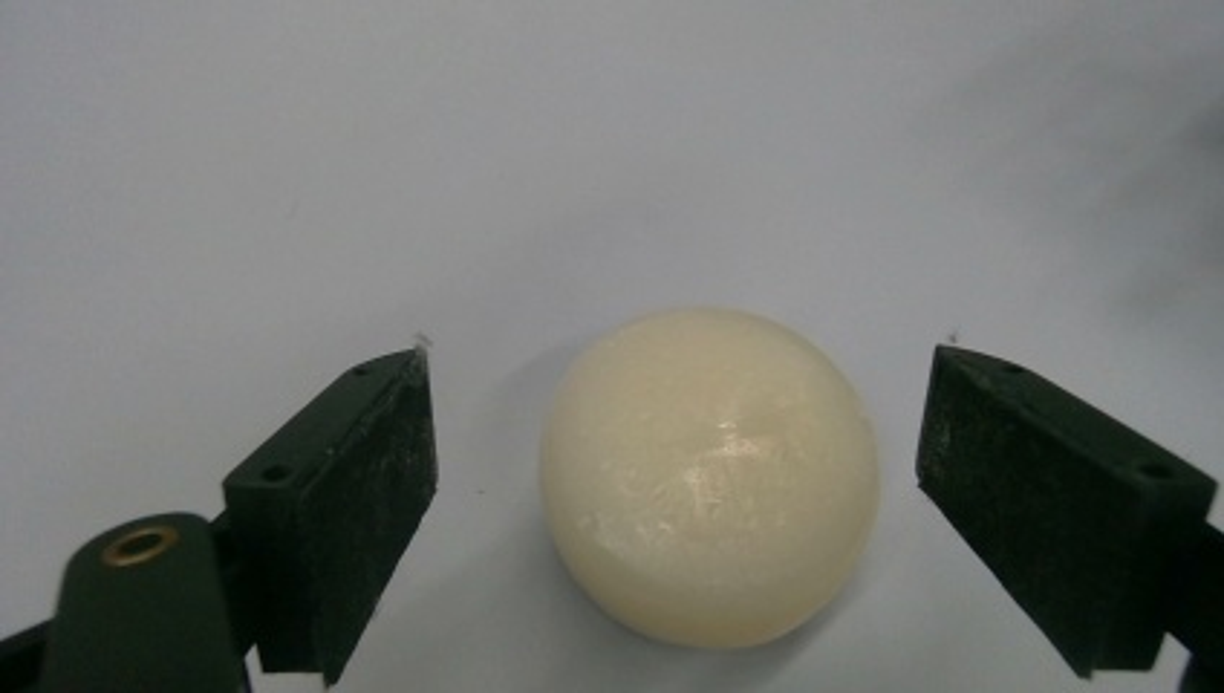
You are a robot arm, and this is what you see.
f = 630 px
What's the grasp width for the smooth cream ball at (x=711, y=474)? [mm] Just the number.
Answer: 62
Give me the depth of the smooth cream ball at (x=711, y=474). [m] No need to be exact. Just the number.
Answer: 0.11
